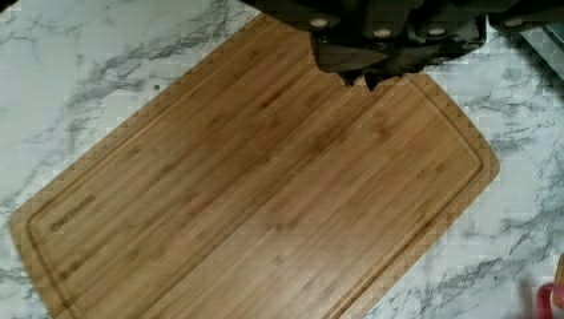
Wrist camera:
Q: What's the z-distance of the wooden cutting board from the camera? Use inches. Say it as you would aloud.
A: sixteen inches
